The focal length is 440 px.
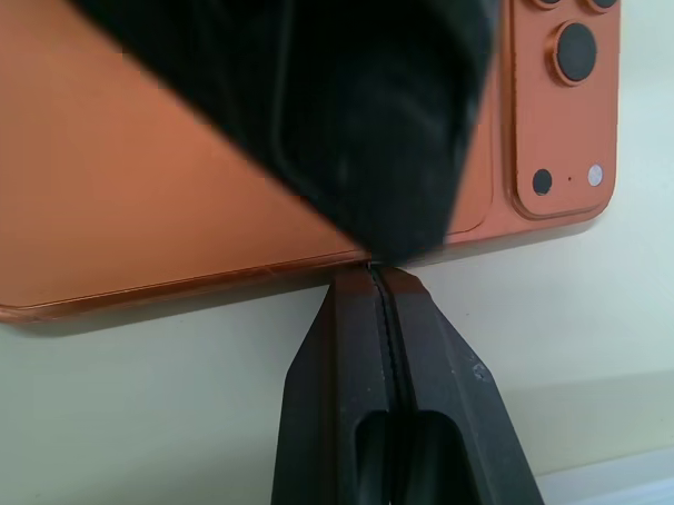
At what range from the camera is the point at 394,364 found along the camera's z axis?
0.06 m

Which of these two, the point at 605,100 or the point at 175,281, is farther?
the point at 605,100

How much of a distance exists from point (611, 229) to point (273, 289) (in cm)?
10.0

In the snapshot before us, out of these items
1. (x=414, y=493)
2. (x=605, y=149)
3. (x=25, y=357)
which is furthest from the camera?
(x=605, y=149)

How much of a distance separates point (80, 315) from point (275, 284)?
4.0 cm

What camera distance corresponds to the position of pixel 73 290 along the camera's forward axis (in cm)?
7.9

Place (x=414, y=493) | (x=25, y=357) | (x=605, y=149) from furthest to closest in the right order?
(x=605, y=149) → (x=25, y=357) → (x=414, y=493)

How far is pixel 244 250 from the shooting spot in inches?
3.31

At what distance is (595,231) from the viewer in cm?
12.6

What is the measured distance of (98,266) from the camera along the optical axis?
8.0 cm

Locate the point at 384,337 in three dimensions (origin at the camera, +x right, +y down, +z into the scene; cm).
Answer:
(0.7, 1.3, 6.9)

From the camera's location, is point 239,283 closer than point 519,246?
Yes

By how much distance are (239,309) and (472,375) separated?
0.05 metres

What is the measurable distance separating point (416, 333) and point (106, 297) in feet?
0.19

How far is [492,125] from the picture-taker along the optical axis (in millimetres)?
107

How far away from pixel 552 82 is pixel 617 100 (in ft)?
0.07

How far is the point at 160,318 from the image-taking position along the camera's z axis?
93 mm

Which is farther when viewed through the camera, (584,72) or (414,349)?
(584,72)

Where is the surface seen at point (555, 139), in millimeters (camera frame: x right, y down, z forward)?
(56, -29, 113)

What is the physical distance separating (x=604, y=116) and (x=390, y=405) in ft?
0.34

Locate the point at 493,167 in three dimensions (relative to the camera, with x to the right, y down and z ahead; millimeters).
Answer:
(38, -21, 108)

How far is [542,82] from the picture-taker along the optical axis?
110 millimetres

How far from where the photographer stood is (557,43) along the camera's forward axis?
0.11 metres
